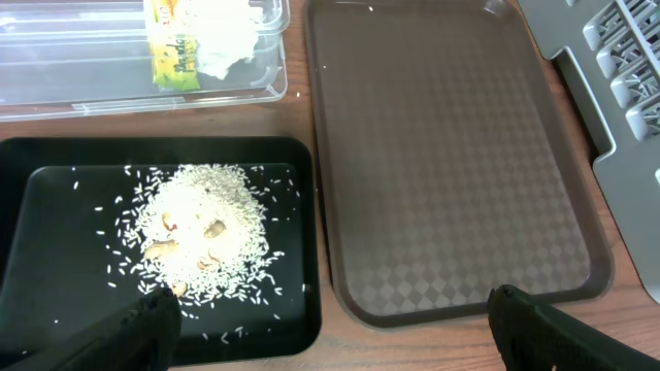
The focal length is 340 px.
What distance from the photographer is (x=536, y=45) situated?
1.506 ft

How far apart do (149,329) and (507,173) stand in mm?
389

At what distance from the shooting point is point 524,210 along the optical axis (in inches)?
14.47

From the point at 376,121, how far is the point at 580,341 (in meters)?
0.332

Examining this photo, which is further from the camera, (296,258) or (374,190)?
(374,190)

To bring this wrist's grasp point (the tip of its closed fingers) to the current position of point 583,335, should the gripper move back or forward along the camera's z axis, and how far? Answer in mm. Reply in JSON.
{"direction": "back", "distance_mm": 31}

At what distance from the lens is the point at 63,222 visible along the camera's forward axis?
0.295 metres

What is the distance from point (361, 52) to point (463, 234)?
0.802 feet

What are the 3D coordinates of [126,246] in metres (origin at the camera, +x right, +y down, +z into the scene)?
(-0.183, 0.054, 0.295)

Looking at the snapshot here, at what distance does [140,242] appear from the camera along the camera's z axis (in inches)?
11.72

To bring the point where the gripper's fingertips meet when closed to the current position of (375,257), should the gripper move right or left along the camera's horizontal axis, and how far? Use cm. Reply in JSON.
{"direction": "right", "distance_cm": 4.3}

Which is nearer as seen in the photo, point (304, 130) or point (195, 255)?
point (195, 255)

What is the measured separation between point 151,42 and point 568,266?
0.473 meters

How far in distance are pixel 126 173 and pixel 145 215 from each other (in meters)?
0.048

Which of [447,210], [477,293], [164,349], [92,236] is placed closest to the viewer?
[164,349]

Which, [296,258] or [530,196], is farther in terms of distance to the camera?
[530,196]

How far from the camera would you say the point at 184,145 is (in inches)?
12.12

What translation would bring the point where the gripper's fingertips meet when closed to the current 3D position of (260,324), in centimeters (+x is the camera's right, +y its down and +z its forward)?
(-6.2, 8.7, 19.6)

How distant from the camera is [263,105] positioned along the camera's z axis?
366 mm

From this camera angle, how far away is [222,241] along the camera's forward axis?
0.304 metres

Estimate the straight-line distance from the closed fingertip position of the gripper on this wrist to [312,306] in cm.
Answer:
21.1

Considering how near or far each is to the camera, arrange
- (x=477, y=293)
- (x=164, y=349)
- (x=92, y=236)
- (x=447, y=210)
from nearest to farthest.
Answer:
(x=164, y=349) → (x=92, y=236) → (x=477, y=293) → (x=447, y=210)

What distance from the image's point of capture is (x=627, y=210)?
14.43 inches

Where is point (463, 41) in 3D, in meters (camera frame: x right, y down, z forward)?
(0.173, -0.191, 0.440)

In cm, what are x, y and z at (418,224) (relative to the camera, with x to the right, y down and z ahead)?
(8.7, 3.9, 34.4)

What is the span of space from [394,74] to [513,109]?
15.5 cm

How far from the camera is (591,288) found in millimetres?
344
